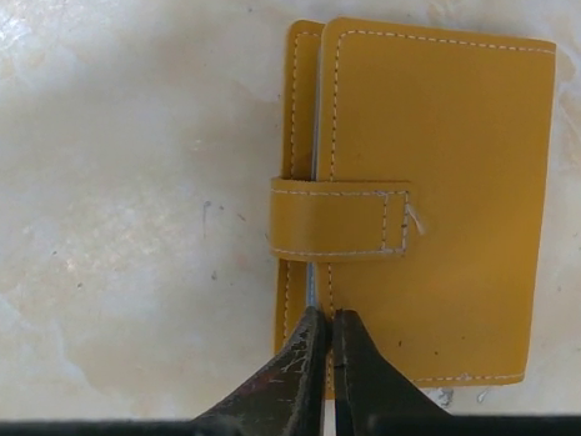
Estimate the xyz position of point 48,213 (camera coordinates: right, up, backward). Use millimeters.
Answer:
(-68, 1, -160)

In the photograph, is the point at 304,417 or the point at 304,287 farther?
the point at 304,287

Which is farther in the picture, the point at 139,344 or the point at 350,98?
the point at 139,344

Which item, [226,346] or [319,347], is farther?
[226,346]

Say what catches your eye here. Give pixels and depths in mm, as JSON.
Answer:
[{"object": "orange-brown card holder", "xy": [420, 200], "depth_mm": 147}]

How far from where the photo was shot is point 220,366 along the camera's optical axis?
0.545 feet

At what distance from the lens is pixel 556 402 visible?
0.18m

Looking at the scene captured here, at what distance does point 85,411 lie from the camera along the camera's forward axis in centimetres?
16.3

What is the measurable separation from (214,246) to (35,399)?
68 mm

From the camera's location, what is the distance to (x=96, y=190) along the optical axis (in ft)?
0.53

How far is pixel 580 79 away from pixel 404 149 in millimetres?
75

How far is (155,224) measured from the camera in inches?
6.41

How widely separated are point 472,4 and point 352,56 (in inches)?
2.16

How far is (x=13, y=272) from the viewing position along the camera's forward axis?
16.0 centimetres

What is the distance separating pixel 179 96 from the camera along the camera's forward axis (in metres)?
0.16

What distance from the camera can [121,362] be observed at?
0.16 m

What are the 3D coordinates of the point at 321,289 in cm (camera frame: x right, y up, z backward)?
(0.9, -1.9, -14.6)

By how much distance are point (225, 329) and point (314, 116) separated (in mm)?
69
